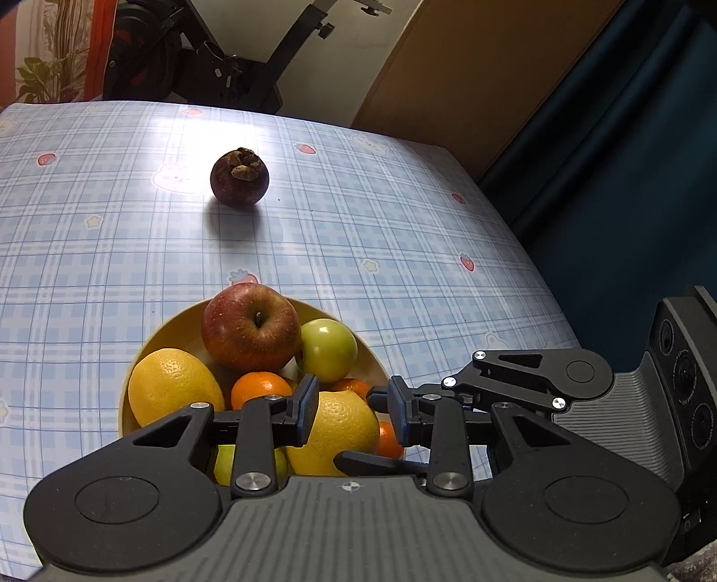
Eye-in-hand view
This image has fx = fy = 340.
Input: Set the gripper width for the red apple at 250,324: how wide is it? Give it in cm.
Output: 6.3 cm.
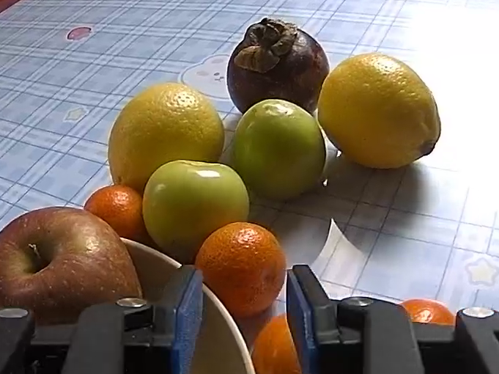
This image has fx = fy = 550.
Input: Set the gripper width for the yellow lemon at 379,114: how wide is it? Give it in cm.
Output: 5.3 cm.
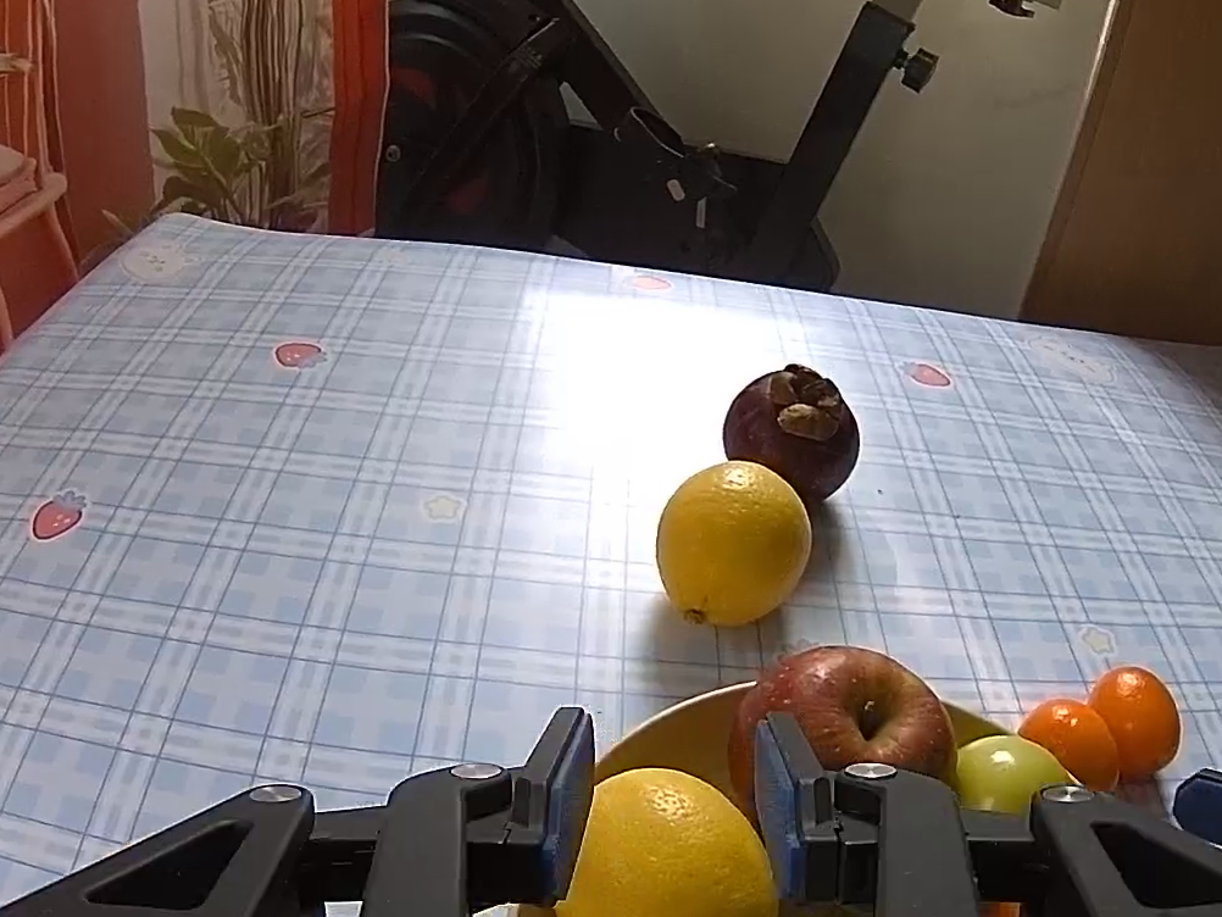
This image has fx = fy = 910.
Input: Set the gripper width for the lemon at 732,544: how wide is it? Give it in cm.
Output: 5.7 cm.
